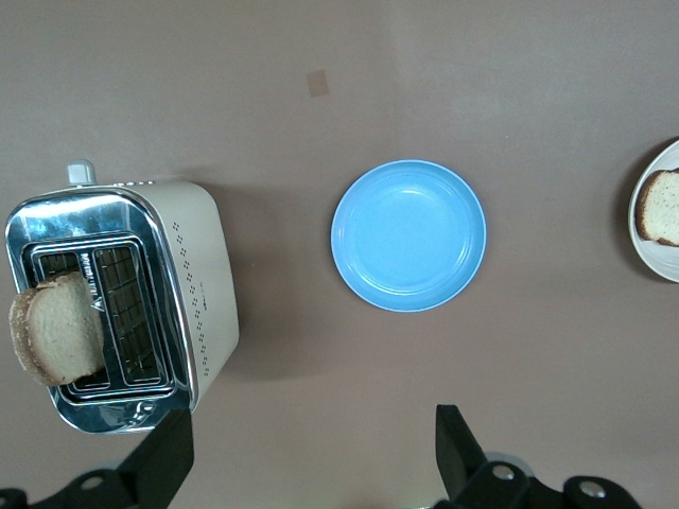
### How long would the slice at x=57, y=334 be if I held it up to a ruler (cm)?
9.5 cm

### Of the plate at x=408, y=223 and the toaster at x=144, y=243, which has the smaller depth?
the toaster

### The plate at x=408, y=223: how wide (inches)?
7.8 in

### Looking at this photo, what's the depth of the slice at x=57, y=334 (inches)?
14.6 in

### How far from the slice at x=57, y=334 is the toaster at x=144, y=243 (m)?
0.115 m

